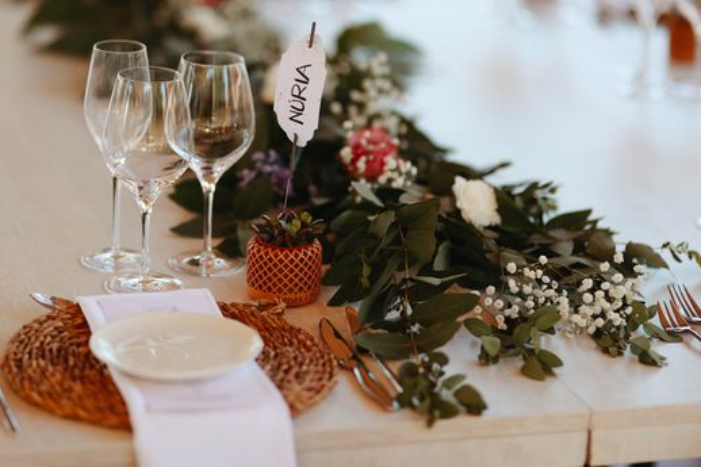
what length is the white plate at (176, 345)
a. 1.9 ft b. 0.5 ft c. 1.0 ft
b

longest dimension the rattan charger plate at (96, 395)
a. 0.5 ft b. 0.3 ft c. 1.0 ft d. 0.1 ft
c

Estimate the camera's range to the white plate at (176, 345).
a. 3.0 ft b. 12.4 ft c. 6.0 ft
c

